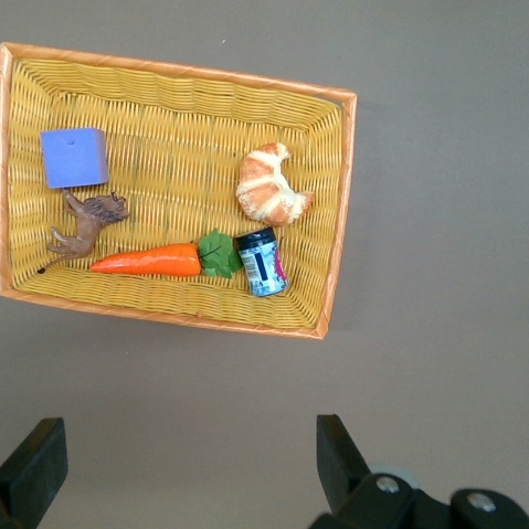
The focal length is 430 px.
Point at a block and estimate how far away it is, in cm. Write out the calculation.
Pixel: (72, 151)
Edge pixels: (72, 129), (77, 185)
Size in the image = √((77 - 72)² + (185 - 129)²) = 56 px
Physical size ≈ 6.1 cm
Depth = focal length × physical size / size in the image = 430 × 6.1 / 56 = 46.8 cm
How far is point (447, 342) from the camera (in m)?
0.570
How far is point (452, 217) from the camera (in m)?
0.546
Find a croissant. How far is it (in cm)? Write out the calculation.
Pixel: (268, 201)
Edge pixels: (249, 152), (290, 222)
Size in the image = √((290 - 249)² + (222 - 152)²) = 81 px
Physical size ≈ 9.5 cm
Depth = focal length × physical size / size in the image = 430 × 9.5 / 81 = 50.4 cm
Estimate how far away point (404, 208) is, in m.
0.545
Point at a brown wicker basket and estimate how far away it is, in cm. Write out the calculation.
Pixel: (180, 124)
Edge pixels: (149, 319), (182, 65)
Size in the image = √((182 - 149)² + (319 - 65)²) = 256 px
Physical size ≈ 28.5 cm
Depth = focal length × physical size / size in the image = 430 × 28.5 / 256 = 47.9 cm
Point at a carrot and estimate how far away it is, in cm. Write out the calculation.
Pixel: (172, 260)
Edge pixels: (102, 259), (199, 259)
Size in the image = 199 - 102 = 97 px
Physical size ≈ 12.6 cm
Depth = focal length × physical size / size in the image = 430 × 12.6 / 97 = 55.9 cm
